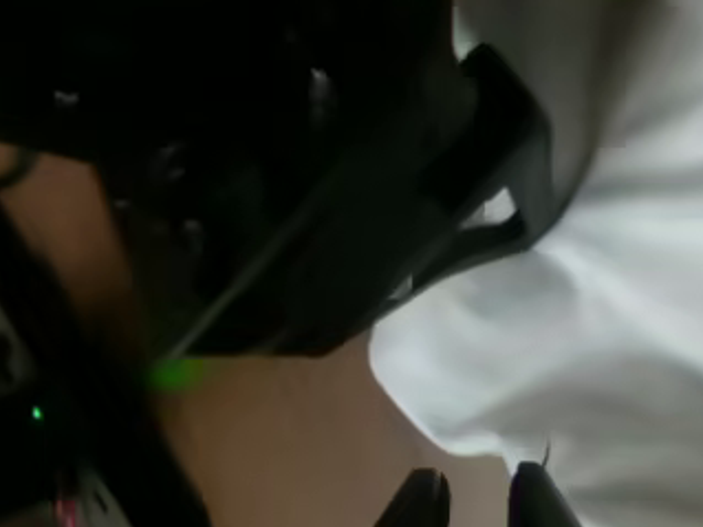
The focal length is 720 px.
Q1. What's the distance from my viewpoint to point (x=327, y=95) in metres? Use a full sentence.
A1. In this image, the depth of point (x=327, y=95) is roughly 0.109m.

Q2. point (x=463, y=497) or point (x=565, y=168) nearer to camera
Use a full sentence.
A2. From the camera's viewpoint, the closer of point (x=463, y=497) and point (x=565, y=168) is point (x=565, y=168).

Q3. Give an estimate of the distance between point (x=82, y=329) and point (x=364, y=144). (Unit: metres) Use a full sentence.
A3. distance from point (x=82, y=329) to point (x=364, y=144) is roughly 0.361m

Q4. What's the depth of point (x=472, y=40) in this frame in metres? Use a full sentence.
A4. The estimated depth of point (x=472, y=40) from the camera is 0.206m.

